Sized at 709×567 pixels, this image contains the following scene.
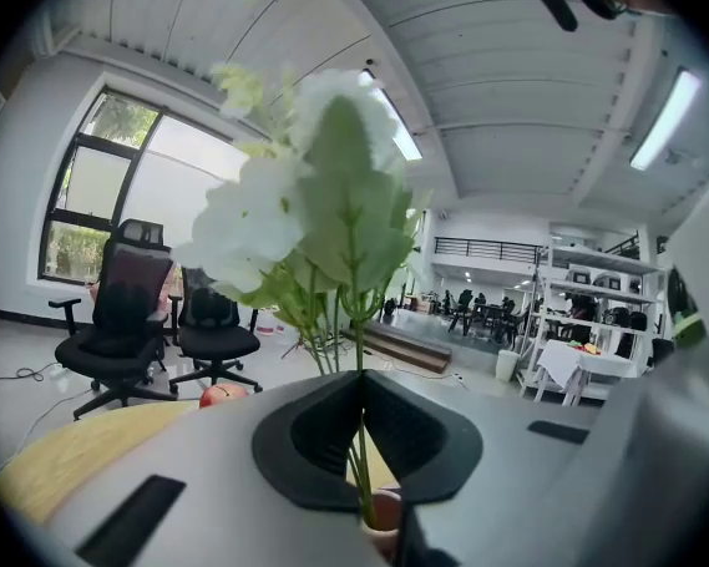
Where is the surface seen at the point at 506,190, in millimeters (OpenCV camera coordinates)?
(2404, -1493, 2296)

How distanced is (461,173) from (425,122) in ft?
4.01

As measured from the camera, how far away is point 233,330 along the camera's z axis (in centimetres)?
126.1

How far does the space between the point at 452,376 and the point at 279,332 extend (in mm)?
2298

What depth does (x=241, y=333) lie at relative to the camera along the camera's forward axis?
123.4 cm

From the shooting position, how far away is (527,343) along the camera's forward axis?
1986 millimetres

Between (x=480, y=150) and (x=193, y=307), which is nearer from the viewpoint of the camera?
(x=193, y=307)

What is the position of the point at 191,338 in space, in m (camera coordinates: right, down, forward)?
(-1.024, 0.344, 0.946)

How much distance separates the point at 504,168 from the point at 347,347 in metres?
3.37

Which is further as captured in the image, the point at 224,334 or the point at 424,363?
the point at 424,363

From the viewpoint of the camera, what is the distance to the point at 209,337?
1.06m

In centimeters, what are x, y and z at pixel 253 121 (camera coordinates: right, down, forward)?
(-125.5, -198.9, 172.3)

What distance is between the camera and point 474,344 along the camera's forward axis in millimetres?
2879

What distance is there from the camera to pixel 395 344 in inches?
109.42

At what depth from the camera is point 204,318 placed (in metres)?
1.23

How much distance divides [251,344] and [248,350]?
0.05 meters

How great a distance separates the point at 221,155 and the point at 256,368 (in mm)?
2636

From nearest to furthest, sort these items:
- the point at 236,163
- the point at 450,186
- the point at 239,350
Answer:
the point at 239,350
the point at 236,163
the point at 450,186

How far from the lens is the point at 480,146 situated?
169.3 centimetres

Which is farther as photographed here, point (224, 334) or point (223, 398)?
point (224, 334)

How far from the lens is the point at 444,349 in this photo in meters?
2.58

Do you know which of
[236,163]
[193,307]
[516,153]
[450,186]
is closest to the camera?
[193,307]

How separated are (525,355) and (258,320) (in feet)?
11.37
